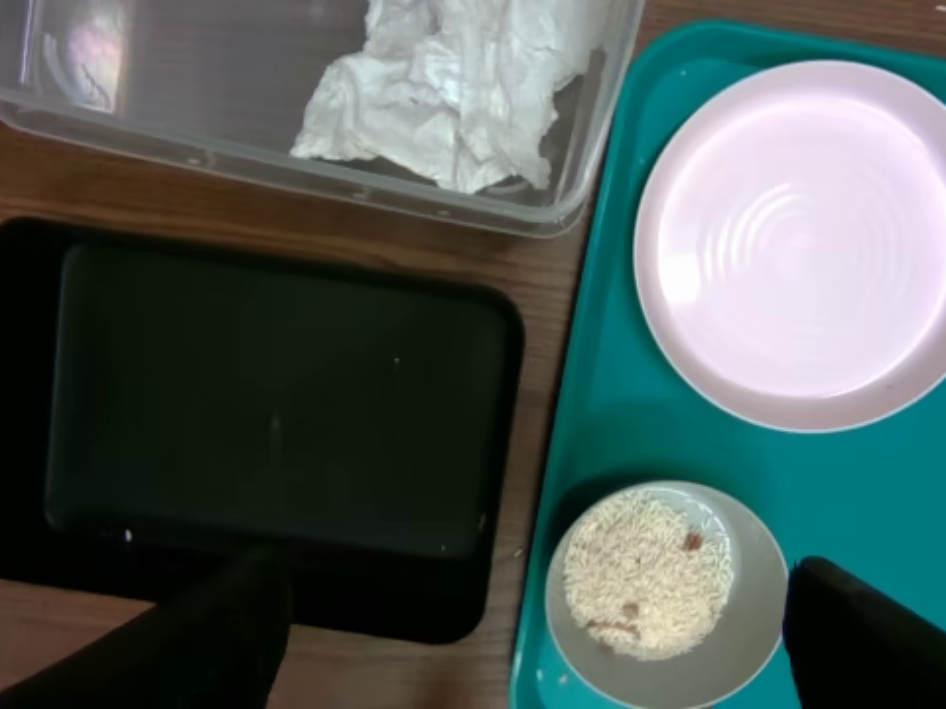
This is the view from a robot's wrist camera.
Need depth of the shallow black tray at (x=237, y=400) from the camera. about 35.2 cm
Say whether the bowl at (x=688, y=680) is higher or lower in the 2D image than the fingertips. lower
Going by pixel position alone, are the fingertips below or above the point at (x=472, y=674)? above
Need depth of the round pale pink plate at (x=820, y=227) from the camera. about 33.4 cm
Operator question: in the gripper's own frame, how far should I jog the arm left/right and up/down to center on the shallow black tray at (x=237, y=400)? left by 16.6 cm and down by 10.4 cm
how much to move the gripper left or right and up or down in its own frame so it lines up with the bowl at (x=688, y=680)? right by 7.8 cm and down by 22.6 cm
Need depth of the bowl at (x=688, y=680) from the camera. about 33.2 cm
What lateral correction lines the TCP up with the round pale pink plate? right by 14.7 cm
